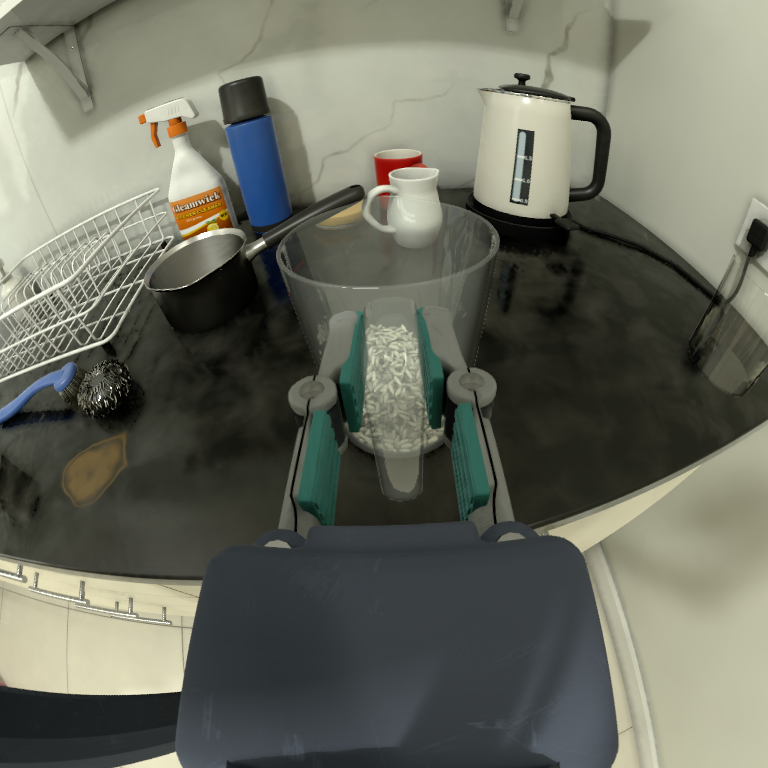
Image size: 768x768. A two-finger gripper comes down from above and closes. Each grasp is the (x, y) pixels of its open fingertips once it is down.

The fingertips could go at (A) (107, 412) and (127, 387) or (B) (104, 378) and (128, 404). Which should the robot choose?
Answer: B

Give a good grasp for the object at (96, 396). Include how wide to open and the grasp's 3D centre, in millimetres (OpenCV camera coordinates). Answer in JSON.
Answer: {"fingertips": [[86, 422], [138, 366]], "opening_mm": 90, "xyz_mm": [-302, 11, 312]}

